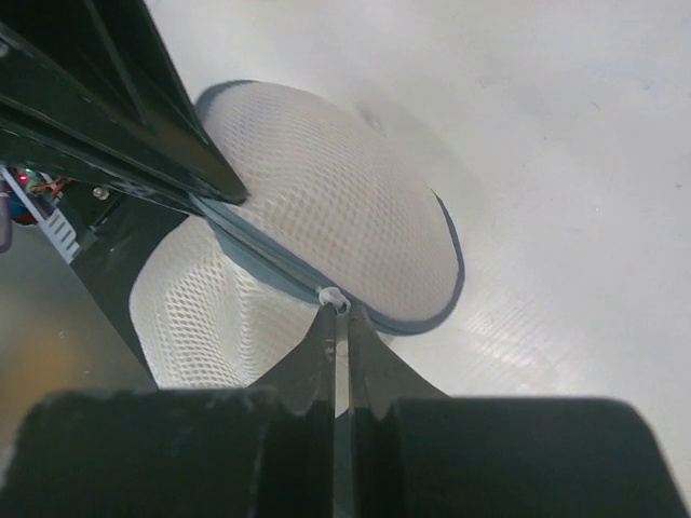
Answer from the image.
Depth comparison of the surface at (495, 81) and the surface at (274, 332): the farther is the surface at (495, 81).
Looking through the camera, the surface at (536, 112) is about 331 millimeters away.
As the crow flies, the surface at (495, 81) to the surface at (129, 206) is 354 millimeters.
